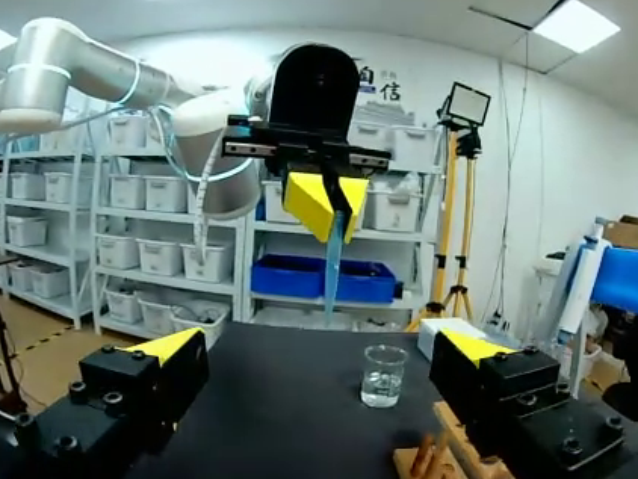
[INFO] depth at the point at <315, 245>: 241.1 cm
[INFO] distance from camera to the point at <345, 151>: 23.0 cm
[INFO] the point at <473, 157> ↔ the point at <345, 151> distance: 201.1 cm
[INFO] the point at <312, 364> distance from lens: 56.4 cm
